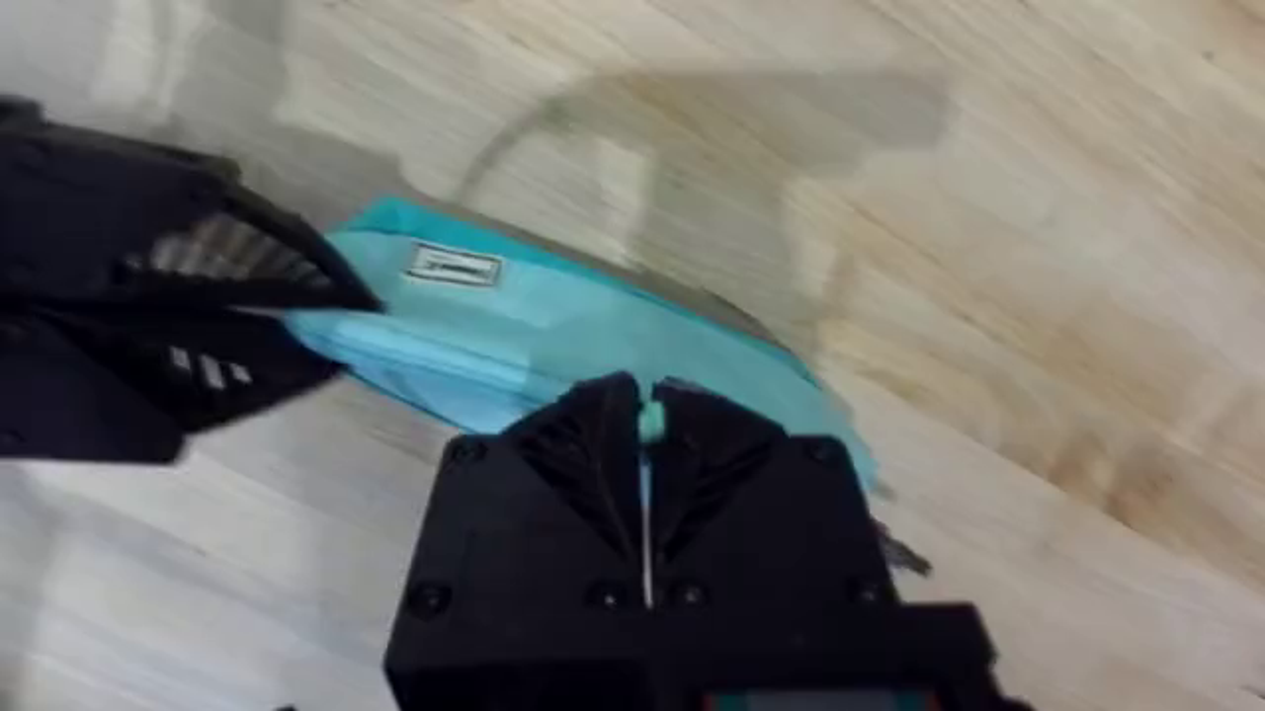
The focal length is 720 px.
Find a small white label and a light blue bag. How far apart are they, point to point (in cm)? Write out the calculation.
Small white label: at (449, 265), depth ≈ 26.8 cm
Light blue bag: at (510, 322), depth ≈ 25.3 cm
Offset across the image ≈ 3.3 cm
Depth offset = 26.8 - 25.3 = 1.5 cm
Distance = sqrt(offset across the image^2 + depth offset^2) = sqrt(3.3^2 + 1.5^2) = 3.6 cm
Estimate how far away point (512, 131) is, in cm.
30.7
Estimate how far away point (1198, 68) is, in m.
0.310
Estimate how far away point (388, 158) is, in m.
0.308
